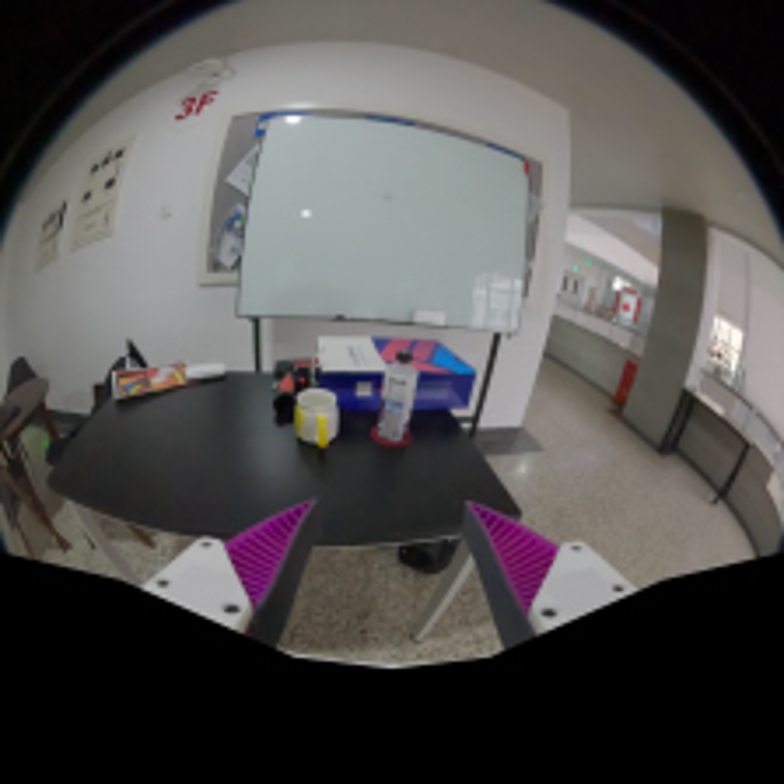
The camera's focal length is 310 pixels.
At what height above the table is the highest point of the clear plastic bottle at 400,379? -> about 7.4 in
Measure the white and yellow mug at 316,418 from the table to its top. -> about 3.4 in
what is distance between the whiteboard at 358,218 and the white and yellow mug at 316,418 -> about 33.3 in
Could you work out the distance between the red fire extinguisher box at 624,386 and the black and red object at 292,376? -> about 158.8 in
